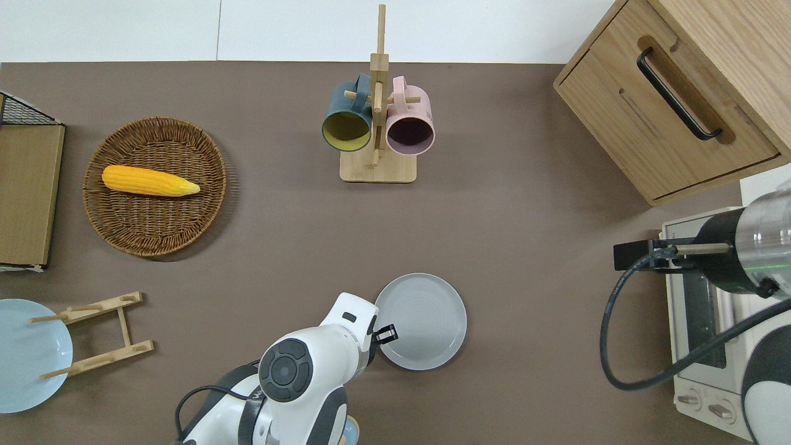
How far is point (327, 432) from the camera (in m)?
0.52
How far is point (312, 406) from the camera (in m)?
0.51
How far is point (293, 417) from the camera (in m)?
0.50
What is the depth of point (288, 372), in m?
0.49
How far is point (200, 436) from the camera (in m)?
0.51
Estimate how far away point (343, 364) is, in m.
0.55
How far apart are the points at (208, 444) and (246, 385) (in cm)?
7.5
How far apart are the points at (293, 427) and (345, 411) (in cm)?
8.1
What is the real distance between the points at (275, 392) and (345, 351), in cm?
10.6
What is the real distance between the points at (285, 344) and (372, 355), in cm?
21.5
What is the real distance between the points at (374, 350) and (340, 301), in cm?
10.8
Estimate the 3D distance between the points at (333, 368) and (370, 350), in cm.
15.4
